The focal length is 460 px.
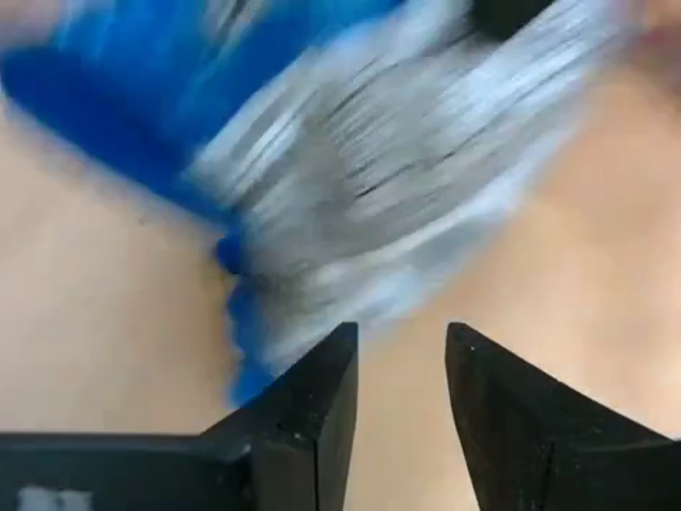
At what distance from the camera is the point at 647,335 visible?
8.18 inches

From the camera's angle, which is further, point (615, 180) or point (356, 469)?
point (615, 180)

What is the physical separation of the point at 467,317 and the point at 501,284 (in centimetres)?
2.4

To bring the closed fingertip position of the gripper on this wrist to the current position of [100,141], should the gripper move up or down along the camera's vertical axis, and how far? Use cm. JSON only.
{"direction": "up", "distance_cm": 5.5}

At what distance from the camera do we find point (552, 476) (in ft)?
0.187

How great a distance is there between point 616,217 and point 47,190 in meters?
0.244

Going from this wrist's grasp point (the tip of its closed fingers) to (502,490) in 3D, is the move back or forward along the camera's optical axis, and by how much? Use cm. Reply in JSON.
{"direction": "back", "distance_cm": 3.6}

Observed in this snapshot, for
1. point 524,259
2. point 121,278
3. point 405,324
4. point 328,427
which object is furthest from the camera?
point 524,259

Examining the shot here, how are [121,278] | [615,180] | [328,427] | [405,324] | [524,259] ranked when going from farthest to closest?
[615,180], [524,259], [405,324], [121,278], [328,427]

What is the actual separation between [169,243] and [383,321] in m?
0.075

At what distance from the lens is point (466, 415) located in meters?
0.089

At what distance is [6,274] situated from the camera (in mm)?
124

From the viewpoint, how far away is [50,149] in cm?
13.8

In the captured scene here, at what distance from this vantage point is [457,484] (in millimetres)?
150

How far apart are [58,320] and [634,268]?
0.241m

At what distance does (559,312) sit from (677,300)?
0.084 meters

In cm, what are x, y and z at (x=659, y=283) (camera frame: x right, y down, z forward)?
(16.1, 1.4, 22.4)

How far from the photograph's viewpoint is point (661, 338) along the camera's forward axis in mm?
211

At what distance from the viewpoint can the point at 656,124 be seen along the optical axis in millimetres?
274

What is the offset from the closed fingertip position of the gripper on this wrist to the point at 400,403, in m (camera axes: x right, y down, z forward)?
(0.006, 0.029, 0.044)

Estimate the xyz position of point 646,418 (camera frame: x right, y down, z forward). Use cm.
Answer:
(13.2, 7.0, 19.0)

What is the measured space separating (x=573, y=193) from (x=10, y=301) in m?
0.229

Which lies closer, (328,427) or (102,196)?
(328,427)

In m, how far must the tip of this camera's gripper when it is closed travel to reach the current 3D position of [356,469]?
0.056

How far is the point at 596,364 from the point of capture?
0.190m

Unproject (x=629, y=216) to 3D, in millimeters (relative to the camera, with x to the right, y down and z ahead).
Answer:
(151, -20, 232)

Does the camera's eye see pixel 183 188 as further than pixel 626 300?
No
